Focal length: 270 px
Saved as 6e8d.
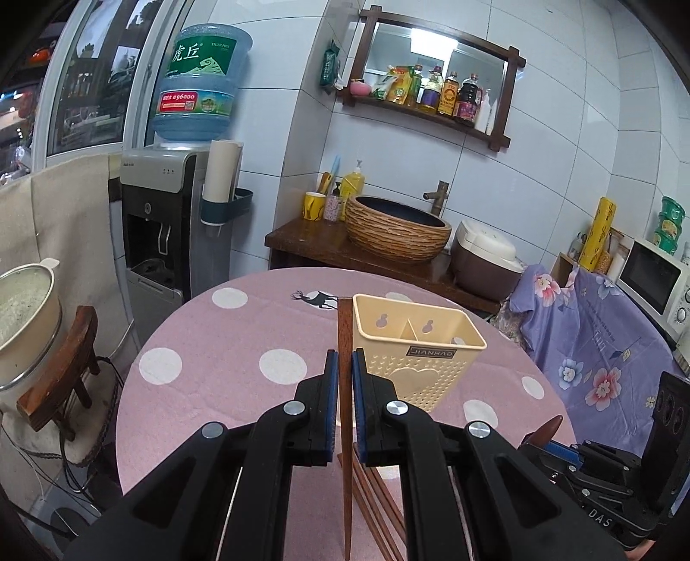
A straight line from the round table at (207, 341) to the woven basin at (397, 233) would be 587 millimetres long.
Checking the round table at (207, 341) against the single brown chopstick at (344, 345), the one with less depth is the single brown chopstick.
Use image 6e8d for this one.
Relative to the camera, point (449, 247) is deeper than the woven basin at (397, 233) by 315 millimetres.
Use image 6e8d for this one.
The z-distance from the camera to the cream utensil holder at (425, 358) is 243 millimetres.
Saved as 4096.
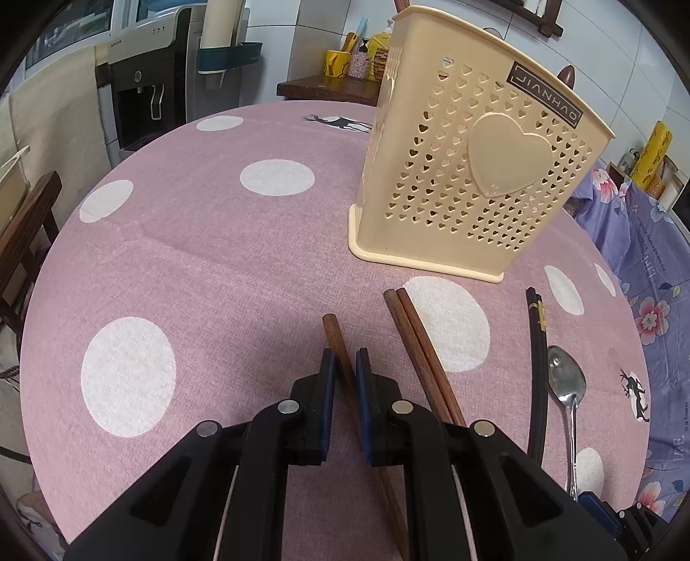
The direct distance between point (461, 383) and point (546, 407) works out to 74 millimetres.
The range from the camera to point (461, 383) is 133 millimetres.
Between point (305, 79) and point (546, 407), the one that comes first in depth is point (546, 407).
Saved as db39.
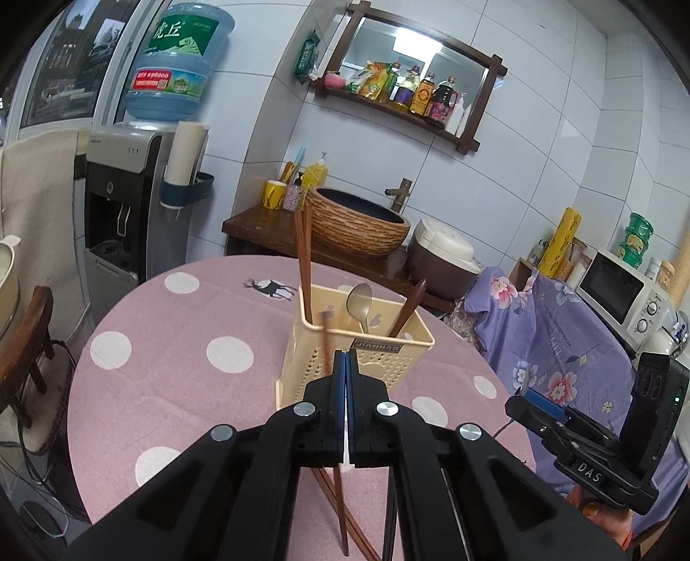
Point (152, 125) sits 468 millimetres from the camera.
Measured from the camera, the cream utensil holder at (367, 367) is 260 millimetres away.
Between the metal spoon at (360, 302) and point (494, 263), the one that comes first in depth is the metal spoon at (360, 302).
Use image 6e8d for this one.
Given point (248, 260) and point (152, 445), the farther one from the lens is point (248, 260).
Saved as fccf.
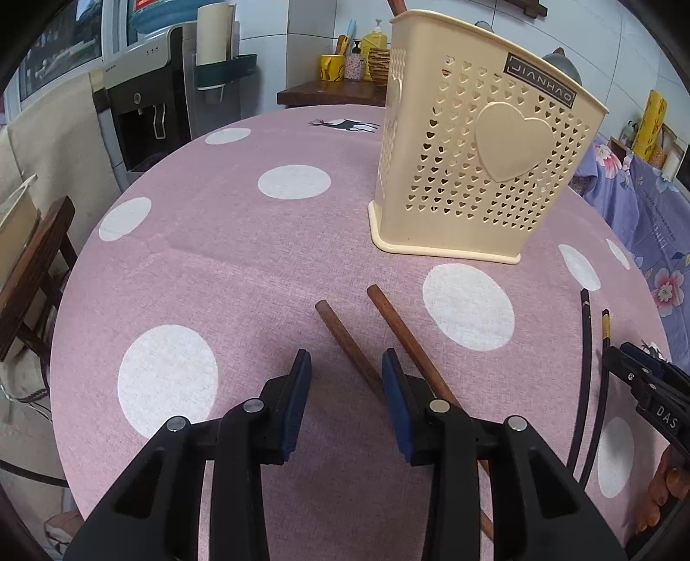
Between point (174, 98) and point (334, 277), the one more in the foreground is point (334, 277).
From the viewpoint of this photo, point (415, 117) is 107 millimetres away.
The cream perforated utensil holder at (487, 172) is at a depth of 128 millimetres.
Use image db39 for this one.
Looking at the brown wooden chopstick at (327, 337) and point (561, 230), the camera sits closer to the brown wooden chopstick at (327, 337).
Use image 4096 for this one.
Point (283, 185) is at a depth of 212 millimetres.
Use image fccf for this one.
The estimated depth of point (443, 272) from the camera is 174 millimetres.
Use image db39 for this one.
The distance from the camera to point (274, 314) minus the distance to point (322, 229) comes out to -345 millimetres.
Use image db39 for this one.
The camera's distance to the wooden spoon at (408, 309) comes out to 305 millimetres.
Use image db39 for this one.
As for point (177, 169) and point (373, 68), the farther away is point (373, 68).
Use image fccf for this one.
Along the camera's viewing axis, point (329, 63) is 651 millimetres out.
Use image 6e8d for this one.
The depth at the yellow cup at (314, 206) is 1015 millimetres.
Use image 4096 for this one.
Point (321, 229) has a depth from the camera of 185 millimetres.
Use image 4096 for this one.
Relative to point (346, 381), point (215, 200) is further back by 65 millimetres.
